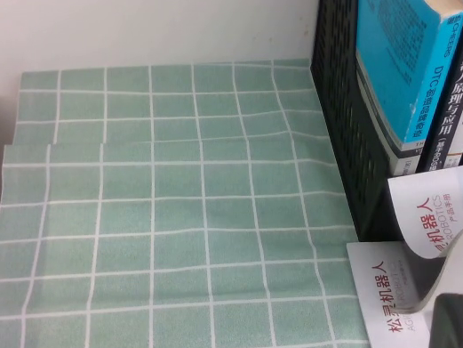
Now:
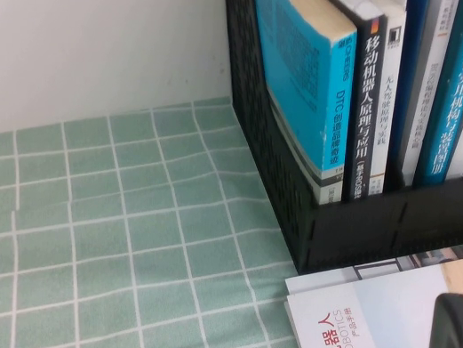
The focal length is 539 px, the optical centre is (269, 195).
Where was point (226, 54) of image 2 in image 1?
[312, 17]
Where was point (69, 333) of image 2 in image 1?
[145, 261]
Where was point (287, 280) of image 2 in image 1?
[348, 245]
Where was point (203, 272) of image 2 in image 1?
[269, 225]
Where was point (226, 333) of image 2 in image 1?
[286, 283]
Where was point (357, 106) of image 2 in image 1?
[451, 83]
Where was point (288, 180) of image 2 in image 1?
[363, 148]
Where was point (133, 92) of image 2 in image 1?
[219, 44]
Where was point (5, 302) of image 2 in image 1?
[90, 225]
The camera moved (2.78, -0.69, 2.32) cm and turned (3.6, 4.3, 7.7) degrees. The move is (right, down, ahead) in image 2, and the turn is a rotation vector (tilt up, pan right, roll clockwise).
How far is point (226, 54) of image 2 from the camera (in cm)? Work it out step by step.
Match in image 1: (312, 17)
Lens distortion: small
With the camera's turn undone = (312, 17) rotated by (-3.6, -4.3, -7.7) degrees = (250, 53)
Disparity in x = 250 - 226 = 24 px
Pixels from centre = 250 - 269 = -19 px
Depth = (focal length * move right - pixels from centre * move ahead) / disparity = (539 * 2.78 - (-19) * 2.32) / 24 = (1498.42 - (-44.08)) / 24 = 1542.5 / 24 = 64.3 cm
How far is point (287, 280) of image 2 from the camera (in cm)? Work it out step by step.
Match in image 1: (348, 245)
Lens distortion: small
With the camera's turn undone = (348, 245) rotated by (-3.6, -4.3, -7.7) degrees = (316, 270)
Disparity in x = 316 - 287 = 29 px
Pixels from centre = 316 - 269 = 47 px
Depth = (focal length * move right - pixels from centre * move ahead) / disparity = (539 * 2.78 - 47 * 2.32) / 29 = (1498.42 - 109.04) / 29 = 1389.38 / 29 = 47.9 cm
